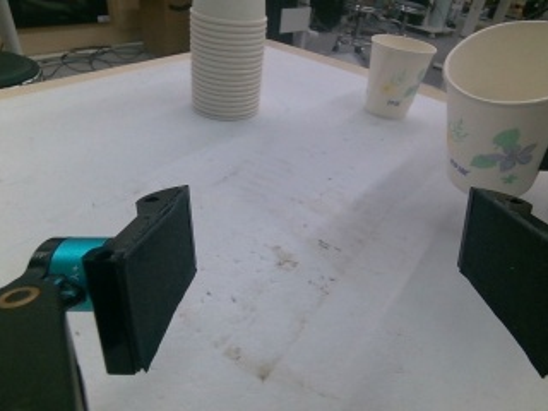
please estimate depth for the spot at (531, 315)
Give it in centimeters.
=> 7.5
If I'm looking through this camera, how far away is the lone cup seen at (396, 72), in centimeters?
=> 39.8
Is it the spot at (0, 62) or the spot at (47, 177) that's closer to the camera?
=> spot at (47, 177)
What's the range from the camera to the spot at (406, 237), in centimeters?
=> 26.1
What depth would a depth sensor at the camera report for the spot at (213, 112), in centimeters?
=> 38.0
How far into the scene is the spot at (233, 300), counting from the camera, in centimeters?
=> 20.3
